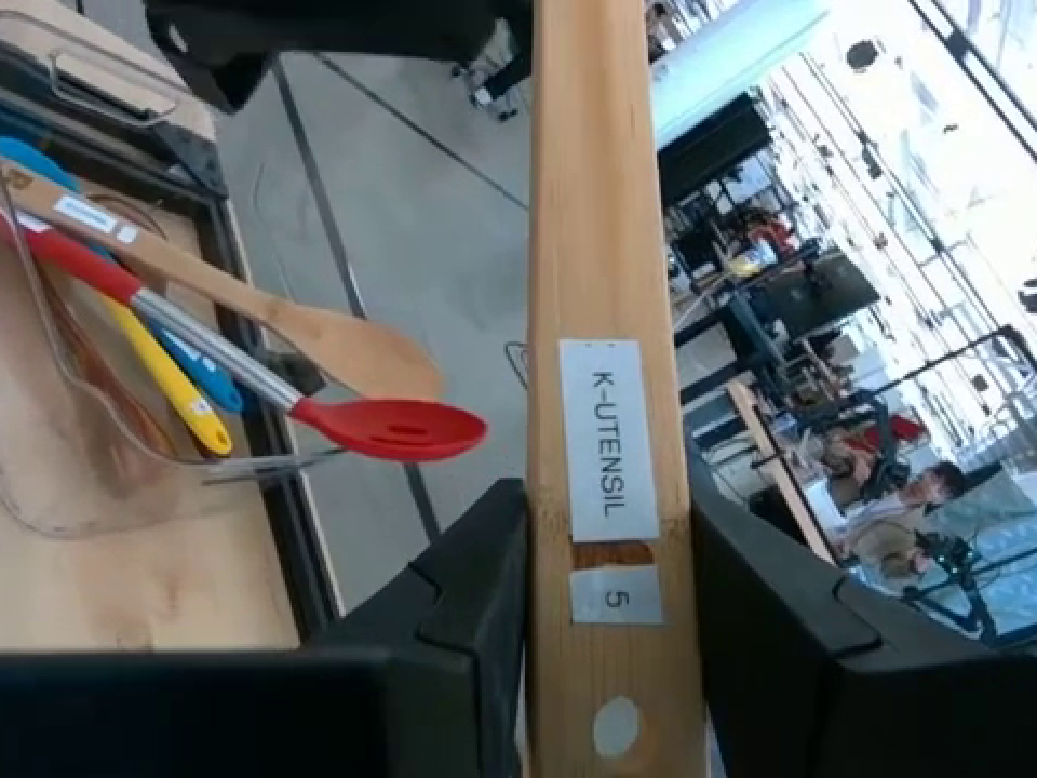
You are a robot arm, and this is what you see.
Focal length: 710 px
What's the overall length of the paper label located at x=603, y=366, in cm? ~2.7 cm
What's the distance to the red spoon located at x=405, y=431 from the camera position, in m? ~0.408 m
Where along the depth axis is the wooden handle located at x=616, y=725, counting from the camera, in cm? ~8.7 cm
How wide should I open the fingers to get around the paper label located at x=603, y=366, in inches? ~0.4 in
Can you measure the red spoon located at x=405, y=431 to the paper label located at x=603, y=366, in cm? ~32.2 cm
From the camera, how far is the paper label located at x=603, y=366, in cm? ~10.0 cm
